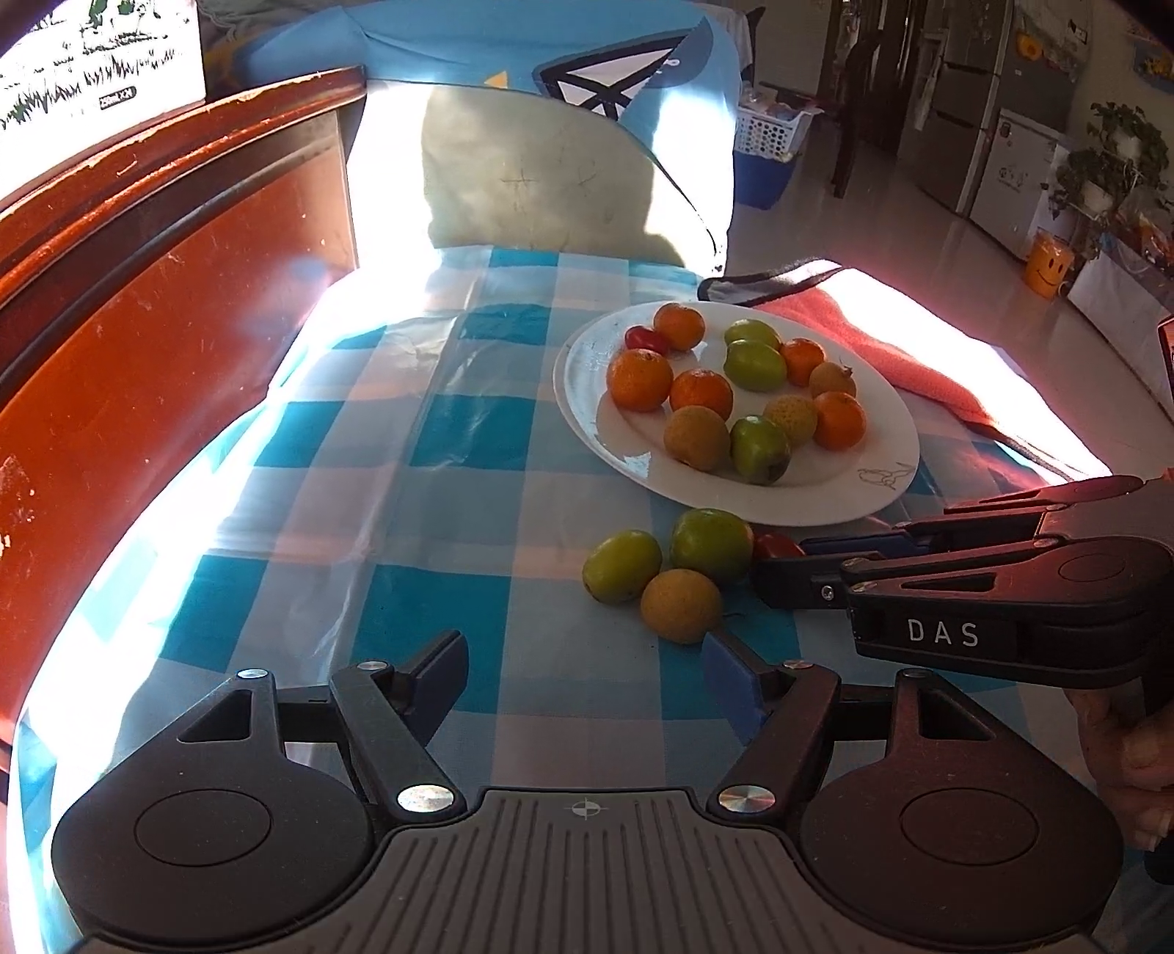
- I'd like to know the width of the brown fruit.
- About 3.0cm.
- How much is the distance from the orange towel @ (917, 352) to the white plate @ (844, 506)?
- About 18.8cm.
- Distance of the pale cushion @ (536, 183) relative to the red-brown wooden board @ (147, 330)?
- About 30.8cm.
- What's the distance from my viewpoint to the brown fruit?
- About 18.4cm.
